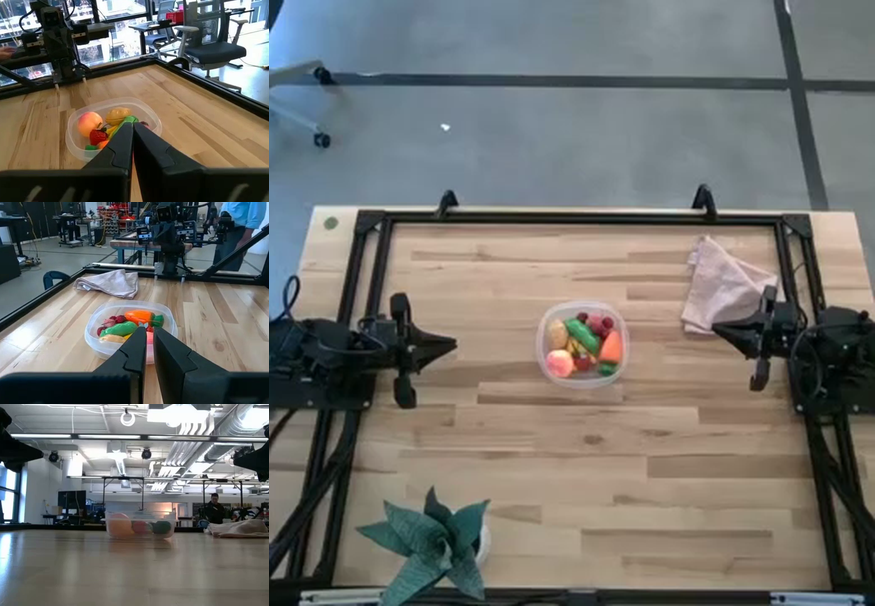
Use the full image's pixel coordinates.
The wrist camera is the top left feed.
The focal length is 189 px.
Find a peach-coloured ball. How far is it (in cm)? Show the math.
Location: (91, 122)
Endpoints: (79, 131), (98, 113)
Apparent size = sqrt((98 - 79)^2 + (131 - 113)^2) = 26 px
Real size ≈ 5.3 cm
Depth = focal length * real size / apparent size = 189 * 5.3 / 26 = 38.5 cm
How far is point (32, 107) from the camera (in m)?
0.615
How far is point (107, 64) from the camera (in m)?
0.879
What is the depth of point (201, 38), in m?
2.401
